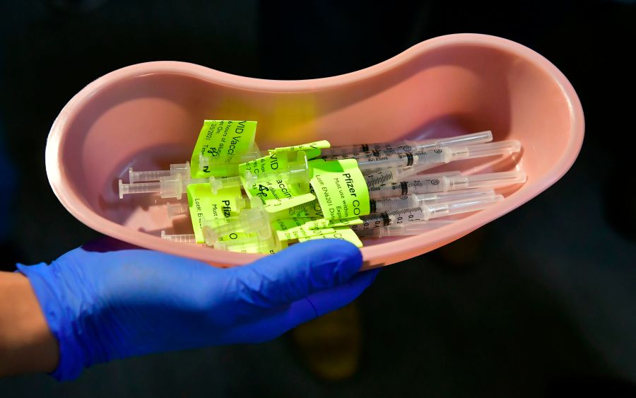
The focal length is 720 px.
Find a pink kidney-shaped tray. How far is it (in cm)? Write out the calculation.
Location: (309, 114)
Endpoints: (46, 153), (580, 106)
Span in the image = sqrt((580 - 46)**2 + (153 - 106)**2) = 536 px
Real span ~ 27.1 cm
Depth = focal length * real span / span in the image = 720 * 27.1 / 536 = 36.4 cm
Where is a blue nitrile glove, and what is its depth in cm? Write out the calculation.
Location: (184, 298)
Endpoints: (46, 312), (371, 281)
Span in the image = sqrt((371 - 46)**2 + (312 - 281)**2) = 326 px
Real span ~ 14.0 cm
Depth = focal length * real span / span in the image = 720 * 14.0 / 326 = 30.9 cm
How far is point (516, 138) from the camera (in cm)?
38.4
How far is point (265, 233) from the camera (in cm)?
33.8
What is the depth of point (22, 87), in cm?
46.7
